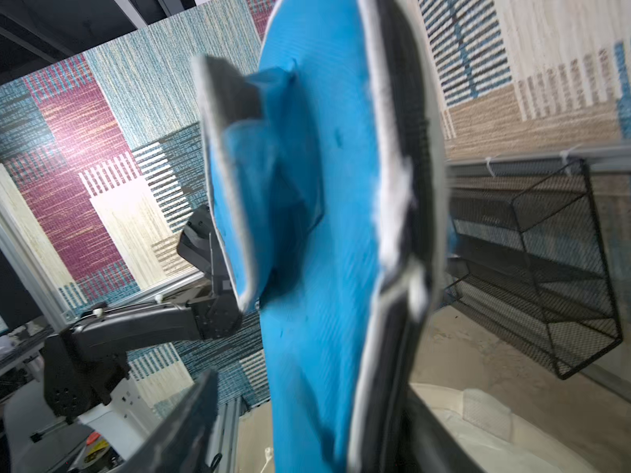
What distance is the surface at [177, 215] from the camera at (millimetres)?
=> 677
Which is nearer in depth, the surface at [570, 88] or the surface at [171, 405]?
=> surface at [570, 88]
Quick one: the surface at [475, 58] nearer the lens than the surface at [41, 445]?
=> yes
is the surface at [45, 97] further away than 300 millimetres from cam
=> yes
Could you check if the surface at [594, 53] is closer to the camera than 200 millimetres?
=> no
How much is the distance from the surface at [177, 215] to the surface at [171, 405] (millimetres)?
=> 529
